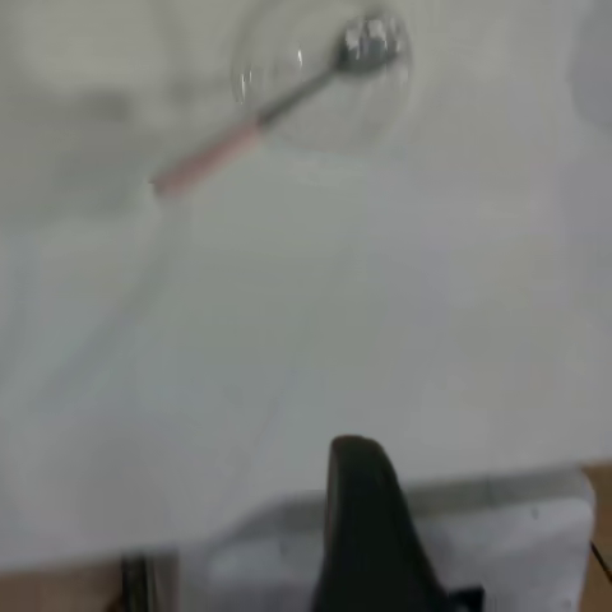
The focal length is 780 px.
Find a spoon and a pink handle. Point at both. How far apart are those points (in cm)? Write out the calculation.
Spoon: at (372, 38), depth ≈ 39.6 cm
Pink handle: at (174, 181), depth ≈ 39.8 cm
Offset across the image ≈ 12.3 cm
Depth offset = 39.8 - 39.6 = 0.2 cm
Distance = sqrt(offset across the image^2 + depth offset^2) = sqrt(12.3^2 + 0.2^2) = 12.3 cm
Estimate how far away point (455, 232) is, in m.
0.444
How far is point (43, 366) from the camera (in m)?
0.416
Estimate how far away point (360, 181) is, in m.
0.421
